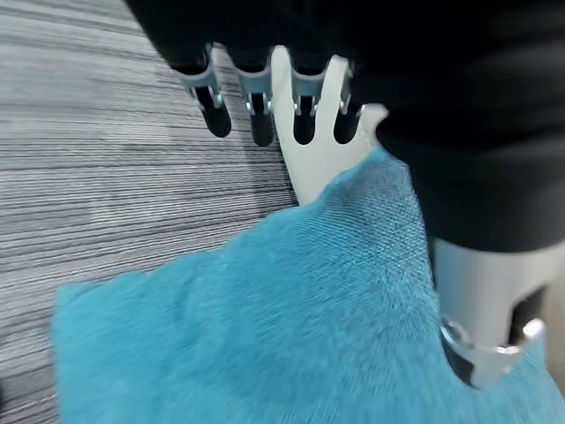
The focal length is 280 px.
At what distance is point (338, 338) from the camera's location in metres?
0.146

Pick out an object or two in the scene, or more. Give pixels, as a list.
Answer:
- cushion [265,336]

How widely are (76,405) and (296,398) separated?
0.148 metres

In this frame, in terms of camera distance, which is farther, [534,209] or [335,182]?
[335,182]

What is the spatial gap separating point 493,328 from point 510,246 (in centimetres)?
2.3

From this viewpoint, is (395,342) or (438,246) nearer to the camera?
(438,246)

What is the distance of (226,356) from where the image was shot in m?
0.168

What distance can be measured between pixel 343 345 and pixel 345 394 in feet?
0.073

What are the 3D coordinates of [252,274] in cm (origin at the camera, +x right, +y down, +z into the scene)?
(-2.3, 3.0, 17.6)

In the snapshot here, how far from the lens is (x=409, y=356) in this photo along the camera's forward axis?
135 mm

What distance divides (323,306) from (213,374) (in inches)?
3.17

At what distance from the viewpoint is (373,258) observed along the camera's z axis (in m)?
0.148

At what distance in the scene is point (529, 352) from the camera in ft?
0.388

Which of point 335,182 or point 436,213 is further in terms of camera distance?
point 335,182

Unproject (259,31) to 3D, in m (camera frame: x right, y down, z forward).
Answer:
(-0.007, -0.046, 0.066)

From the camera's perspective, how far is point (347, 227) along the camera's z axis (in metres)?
0.155

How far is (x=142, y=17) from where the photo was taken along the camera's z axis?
0.225ft

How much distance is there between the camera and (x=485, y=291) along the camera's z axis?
60 millimetres
